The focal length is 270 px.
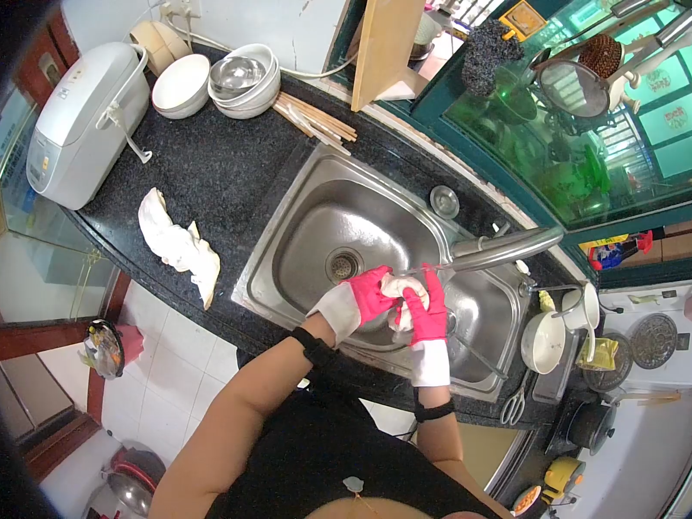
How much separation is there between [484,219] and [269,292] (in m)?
0.551

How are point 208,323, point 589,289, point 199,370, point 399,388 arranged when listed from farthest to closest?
point 199,370
point 589,289
point 399,388
point 208,323

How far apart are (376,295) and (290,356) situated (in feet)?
0.652

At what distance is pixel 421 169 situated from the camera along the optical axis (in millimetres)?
586

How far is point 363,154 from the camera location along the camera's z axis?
568 millimetres

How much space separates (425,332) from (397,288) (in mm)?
95

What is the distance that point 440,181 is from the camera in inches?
23.21

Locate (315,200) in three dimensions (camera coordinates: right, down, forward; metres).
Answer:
(-0.079, -0.151, 0.665)

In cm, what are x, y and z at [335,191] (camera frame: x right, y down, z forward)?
(-2.8, -17.2, 66.4)

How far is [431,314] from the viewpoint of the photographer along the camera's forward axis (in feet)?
1.382

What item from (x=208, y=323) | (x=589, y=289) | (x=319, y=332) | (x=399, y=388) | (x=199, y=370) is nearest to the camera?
(x=319, y=332)

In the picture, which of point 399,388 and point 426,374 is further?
point 399,388

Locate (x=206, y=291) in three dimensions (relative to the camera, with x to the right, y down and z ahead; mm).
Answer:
(-263, 60, 447)

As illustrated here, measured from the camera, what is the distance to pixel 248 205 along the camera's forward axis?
1.623 ft

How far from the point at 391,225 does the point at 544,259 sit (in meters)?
0.496

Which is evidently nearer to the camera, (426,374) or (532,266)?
(426,374)

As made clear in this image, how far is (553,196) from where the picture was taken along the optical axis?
586mm

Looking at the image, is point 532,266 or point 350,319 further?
point 532,266

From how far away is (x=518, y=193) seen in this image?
0.536 metres

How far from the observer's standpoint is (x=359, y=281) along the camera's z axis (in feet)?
1.443

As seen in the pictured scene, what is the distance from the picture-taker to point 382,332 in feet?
2.137

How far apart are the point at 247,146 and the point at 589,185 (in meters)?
0.841

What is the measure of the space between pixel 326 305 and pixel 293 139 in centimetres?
36.7
